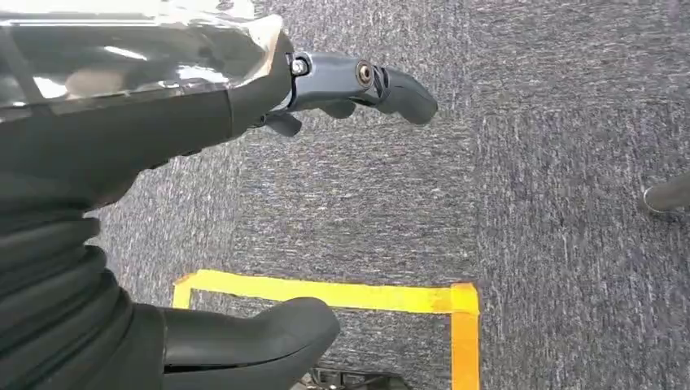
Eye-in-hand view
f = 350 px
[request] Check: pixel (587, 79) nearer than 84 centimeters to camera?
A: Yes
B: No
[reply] A
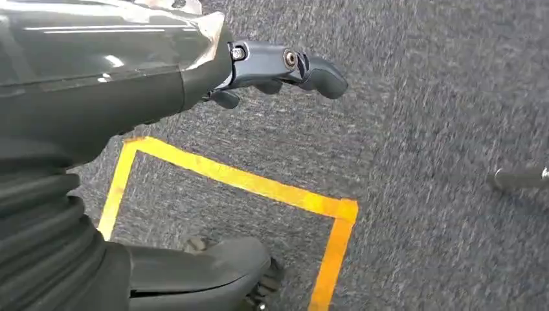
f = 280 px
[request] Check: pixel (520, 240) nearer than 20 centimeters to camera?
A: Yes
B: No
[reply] B
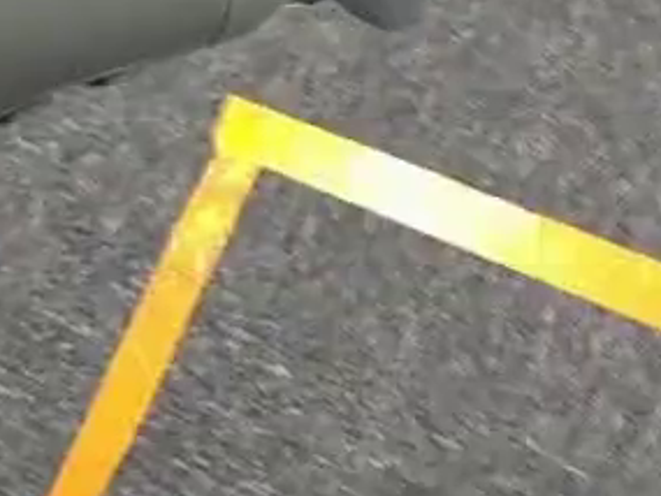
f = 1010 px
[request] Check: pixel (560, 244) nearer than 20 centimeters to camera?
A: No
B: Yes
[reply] A
